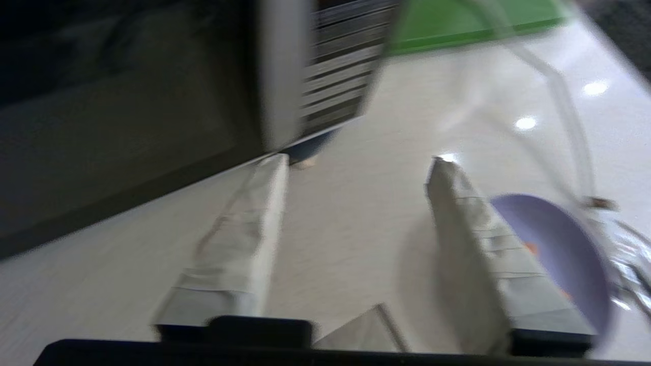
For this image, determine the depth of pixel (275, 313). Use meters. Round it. 0.34 meters
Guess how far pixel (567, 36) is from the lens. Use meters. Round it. 0.55 meters
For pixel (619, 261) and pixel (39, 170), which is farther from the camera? pixel (619, 261)
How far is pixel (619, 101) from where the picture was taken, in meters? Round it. 0.51 meters
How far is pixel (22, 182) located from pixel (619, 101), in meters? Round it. 0.74 meters
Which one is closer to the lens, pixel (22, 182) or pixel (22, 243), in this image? pixel (22, 182)
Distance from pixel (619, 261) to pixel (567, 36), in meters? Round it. 0.37 meters
